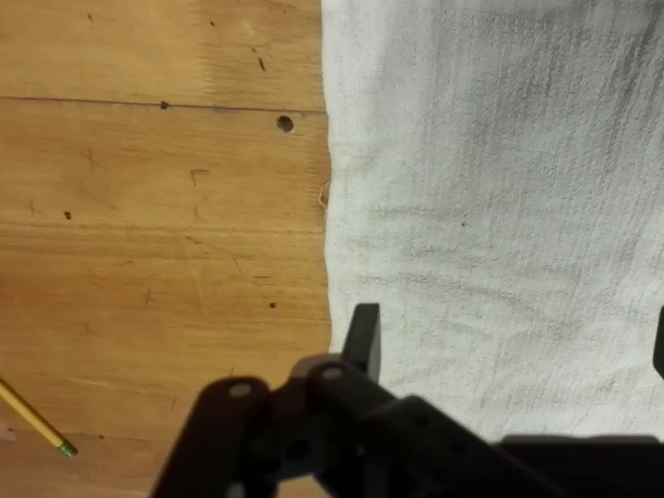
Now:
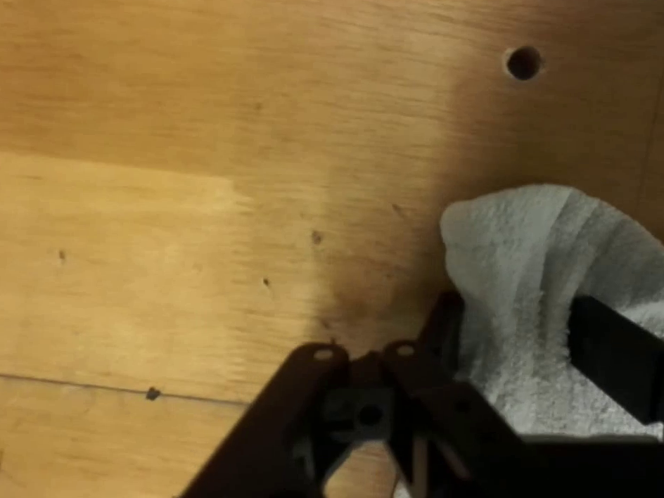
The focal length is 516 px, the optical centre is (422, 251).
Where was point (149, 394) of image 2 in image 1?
[162, 106]
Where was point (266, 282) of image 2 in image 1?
[212, 24]
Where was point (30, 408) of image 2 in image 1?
[98, 120]
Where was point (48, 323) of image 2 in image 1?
[93, 63]
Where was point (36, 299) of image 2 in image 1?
[83, 48]
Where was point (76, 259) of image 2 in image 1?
[99, 18]
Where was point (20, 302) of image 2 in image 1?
[74, 51]
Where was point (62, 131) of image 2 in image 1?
out of view
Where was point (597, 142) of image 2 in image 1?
out of view
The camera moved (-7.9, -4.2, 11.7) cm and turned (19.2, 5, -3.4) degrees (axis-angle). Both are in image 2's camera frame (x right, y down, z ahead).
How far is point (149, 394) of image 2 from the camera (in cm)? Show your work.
In image 1: (162, 106)
Lens distortion: small
With the camera's turn undone = (162, 106) rotated by (-19.2, -5, 3.4) degrees = (119, 264)
Parallax in y = 264 - 394 = -130 px
Pixels from centre = 264 - 251 = 13 px
Depth = (focal length * move down - pixels from centre * move ahead) / parallax = (516 * (-4.2) - 13 * 11.7) / (-130) = (-2167.2 - 152.1) / (-130) = -2319.3 / (-130) = 17.8 cm
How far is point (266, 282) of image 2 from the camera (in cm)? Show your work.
In image 1: (212, 24)
Lens distortion: small
With the camera's turn undone = (212, 24) rotated by (-19.2, -5, 3.4) degrees = (187, 193)
Parallax in y = 193 - 282 = -89 px
Pixels from centre = 193 - 251 = -58 px
Depth = (focal length * move down - pixels from centre * move ahead) / parallax = (516 * (-4.2) - (-58) * 11.7) / (-89) = (-2167.2 - (-678.6)) / (-89) = -1488.6 / (-89) = 16.7 cm
